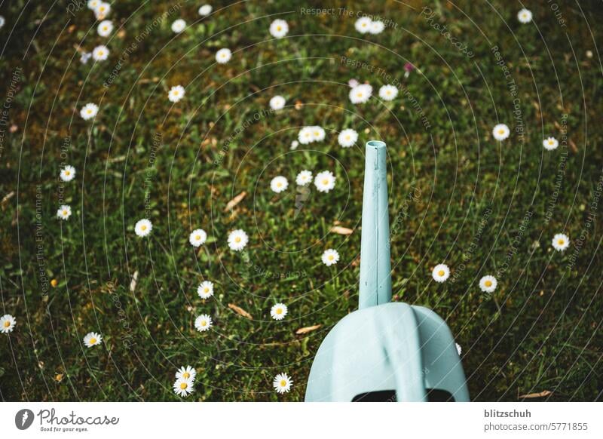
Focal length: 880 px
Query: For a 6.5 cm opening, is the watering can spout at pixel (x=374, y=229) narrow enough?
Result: yes
